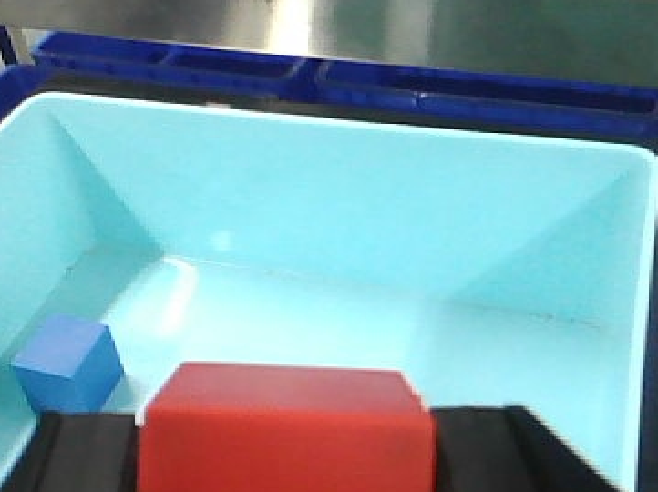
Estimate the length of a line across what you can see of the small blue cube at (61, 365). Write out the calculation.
Actual size ≈ 5.2 cm
Opposite edges: (11, 365), (121, 365)
Size in the image = 121 − 11 = 110 px
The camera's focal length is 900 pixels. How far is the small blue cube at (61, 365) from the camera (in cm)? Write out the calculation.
Distance from the camera = focal length × actual size ÷ size in the image = 900 × 5.2 ÷ 110 = 42.5 cm
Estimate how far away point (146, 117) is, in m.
0.47
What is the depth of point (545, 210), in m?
0.42
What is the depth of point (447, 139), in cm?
41.1
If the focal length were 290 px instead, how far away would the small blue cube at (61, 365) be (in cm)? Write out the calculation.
Distance from the camera = focal length × actual size ÷ size in the image = 290 × 5.2 ÷ 110 = 13.7 cm
